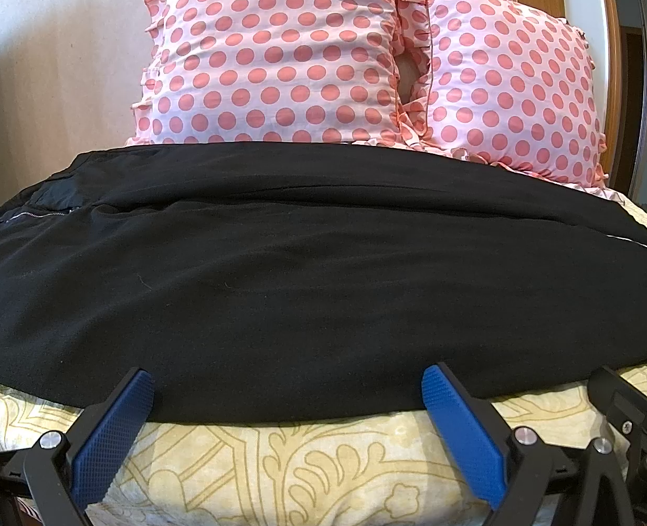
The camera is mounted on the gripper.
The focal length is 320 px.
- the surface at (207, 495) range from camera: 7.1 centimetres
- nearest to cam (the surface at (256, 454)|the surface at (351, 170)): the surface at (256, 454)
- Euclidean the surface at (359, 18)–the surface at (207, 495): 58.9 centimetres
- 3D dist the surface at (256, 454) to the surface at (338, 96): 46.8 centimetres
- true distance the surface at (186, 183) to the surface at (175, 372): 19.4 centimetres
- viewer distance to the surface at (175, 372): 10.6 centimetres
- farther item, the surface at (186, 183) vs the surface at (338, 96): the surface at (338, 96)
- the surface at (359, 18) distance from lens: 41.6 centimetres
